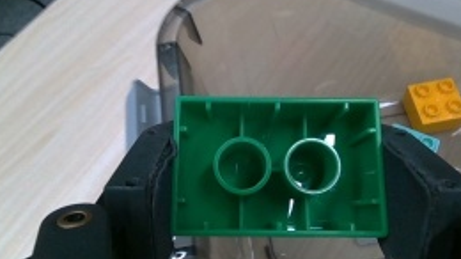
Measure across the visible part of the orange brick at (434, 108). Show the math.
Actual size ≈ 3.4 cm
Edge pixels: (430, 82), (439, 129)
Size in pixels = √((439 - 430)² + (129 - 82)²) = 48 px
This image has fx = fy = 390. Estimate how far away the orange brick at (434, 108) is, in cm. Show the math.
Distance from the camera = focal length × actual size / size in pixels = 390 × 3.4 / 48 = 27.6 cm
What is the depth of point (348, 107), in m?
0.094
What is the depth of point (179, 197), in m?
0.093
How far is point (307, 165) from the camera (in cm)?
9.6
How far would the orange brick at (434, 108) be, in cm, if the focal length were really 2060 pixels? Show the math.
Distance from the camera = focal length × actual size / size in pixels = 2060 × 3.4 / 48 = 145.9 cm
